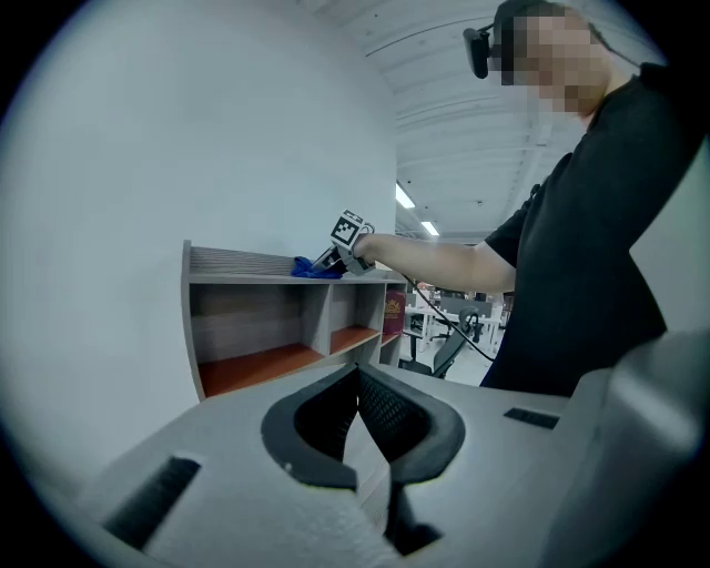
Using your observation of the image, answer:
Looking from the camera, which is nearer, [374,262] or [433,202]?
[374,262]

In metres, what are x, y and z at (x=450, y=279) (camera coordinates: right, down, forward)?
(0.220, -0.008, 0.352)

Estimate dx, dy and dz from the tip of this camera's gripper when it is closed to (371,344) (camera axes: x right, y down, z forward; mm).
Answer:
(63, 218, 594)

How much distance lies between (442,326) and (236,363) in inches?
153.35

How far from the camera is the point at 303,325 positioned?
0.495 m

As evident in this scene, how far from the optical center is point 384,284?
672mm

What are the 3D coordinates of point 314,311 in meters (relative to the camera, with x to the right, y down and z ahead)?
(-0.114, 0.082, 0.462)

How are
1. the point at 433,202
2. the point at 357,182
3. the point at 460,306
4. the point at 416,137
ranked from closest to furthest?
1. the point at 357,182
2. the point at 416,137
3. the point at 460,306
4. the point at 433,202

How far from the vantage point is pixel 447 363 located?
102.8cm

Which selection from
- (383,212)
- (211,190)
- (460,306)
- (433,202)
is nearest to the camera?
(211,190)

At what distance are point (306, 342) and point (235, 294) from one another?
0.247 meters

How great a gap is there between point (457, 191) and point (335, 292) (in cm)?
309.2

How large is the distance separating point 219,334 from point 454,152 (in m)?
2.323

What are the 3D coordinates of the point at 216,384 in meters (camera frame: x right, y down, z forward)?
(-0.271, 0.201, 0.243)

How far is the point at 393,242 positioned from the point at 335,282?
0.178 m

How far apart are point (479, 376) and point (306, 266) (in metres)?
2.893

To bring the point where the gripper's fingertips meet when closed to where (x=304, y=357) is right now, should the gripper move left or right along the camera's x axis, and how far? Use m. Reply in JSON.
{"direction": "left", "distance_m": 0.143}

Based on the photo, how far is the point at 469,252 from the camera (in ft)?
1.111

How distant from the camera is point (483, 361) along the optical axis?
2379mm

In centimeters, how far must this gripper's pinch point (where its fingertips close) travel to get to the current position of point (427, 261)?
31.3

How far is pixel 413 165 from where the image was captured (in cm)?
203.0

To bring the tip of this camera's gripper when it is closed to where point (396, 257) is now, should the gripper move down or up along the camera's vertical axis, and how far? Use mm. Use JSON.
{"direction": "up", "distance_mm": 112}

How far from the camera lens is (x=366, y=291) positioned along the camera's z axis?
2.369 ft

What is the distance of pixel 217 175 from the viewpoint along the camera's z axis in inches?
11.32

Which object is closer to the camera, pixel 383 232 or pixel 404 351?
pixel 383 232

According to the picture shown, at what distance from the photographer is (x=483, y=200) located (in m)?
2.519

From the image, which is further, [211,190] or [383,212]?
[383,212]
